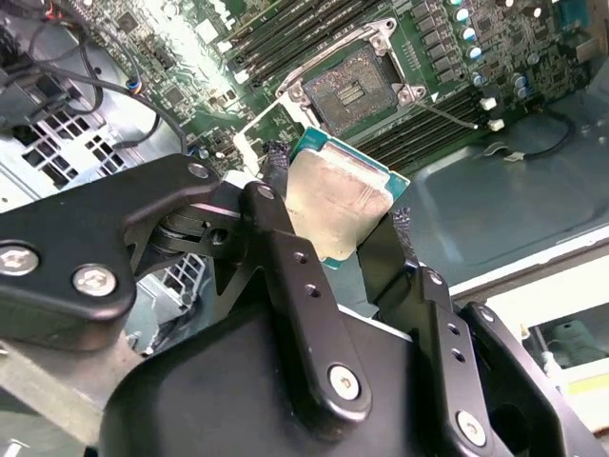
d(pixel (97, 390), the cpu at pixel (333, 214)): 4 inches.
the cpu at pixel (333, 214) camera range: 6 inches.
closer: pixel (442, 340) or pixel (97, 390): Pixel (97, 390).
